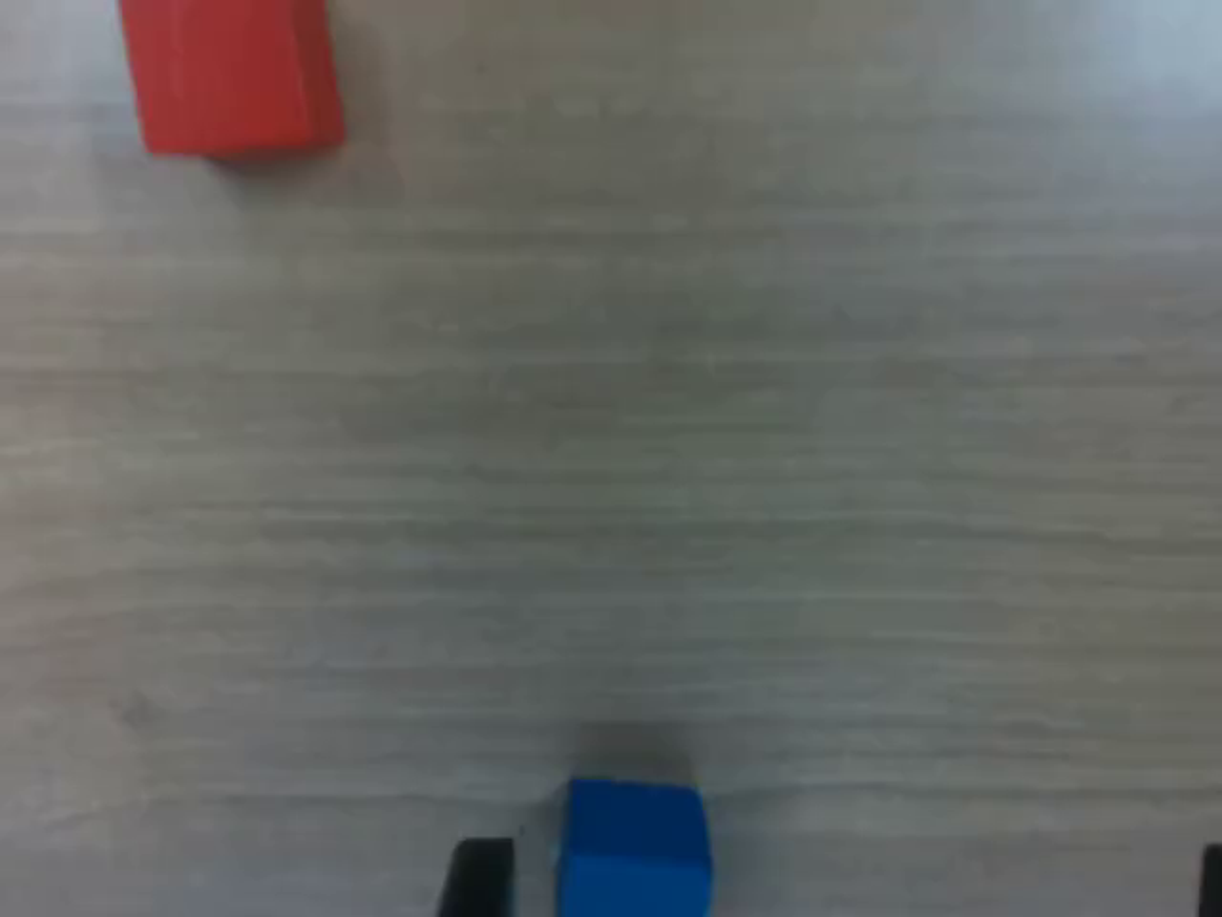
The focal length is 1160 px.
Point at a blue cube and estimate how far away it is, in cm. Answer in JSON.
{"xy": [634, 858], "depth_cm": 19.6}
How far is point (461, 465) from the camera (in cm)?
21.1
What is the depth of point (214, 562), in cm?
21.4
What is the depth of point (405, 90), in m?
0.20
